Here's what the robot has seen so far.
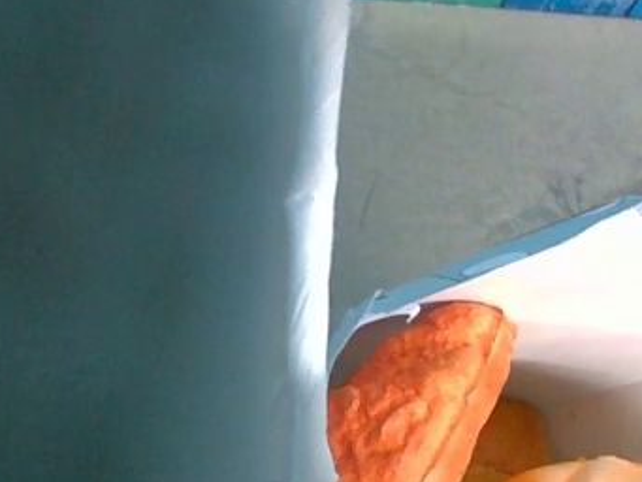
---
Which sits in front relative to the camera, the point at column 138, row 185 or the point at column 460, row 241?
The point at column 138, row 185
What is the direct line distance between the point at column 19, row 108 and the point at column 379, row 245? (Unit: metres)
0.205 metres
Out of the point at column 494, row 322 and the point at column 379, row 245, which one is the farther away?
The point at column 379, row 245
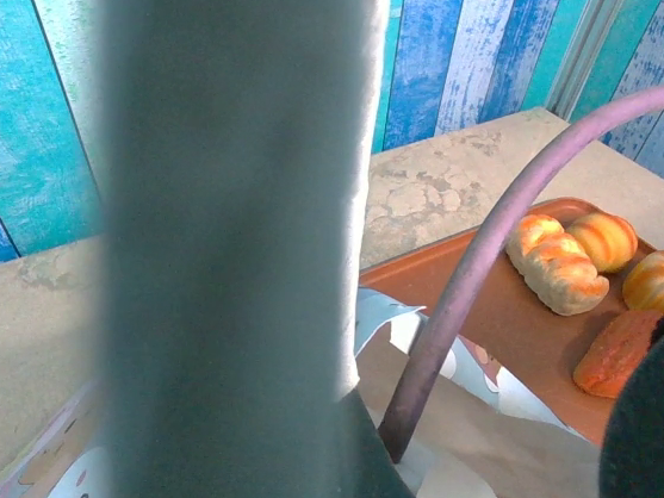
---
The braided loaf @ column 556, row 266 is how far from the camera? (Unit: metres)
0.450 metres
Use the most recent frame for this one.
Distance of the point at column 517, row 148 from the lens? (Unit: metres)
0.685 metres
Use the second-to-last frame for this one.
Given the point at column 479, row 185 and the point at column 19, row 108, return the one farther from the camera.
The point at column 479, row 185
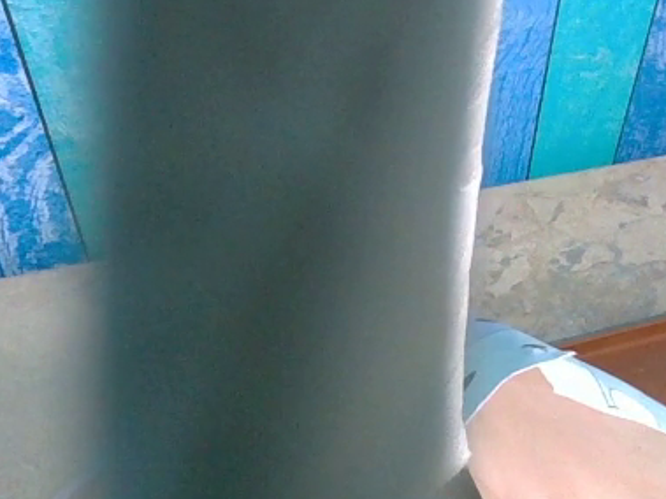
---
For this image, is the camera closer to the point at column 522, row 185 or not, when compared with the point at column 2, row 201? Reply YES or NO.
NO
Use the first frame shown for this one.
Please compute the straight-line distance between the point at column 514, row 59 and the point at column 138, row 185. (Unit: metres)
0.282 metres
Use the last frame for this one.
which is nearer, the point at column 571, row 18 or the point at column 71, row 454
The point at column 71, row 454
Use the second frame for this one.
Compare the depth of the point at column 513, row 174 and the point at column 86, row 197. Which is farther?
The point at column 513, row 174
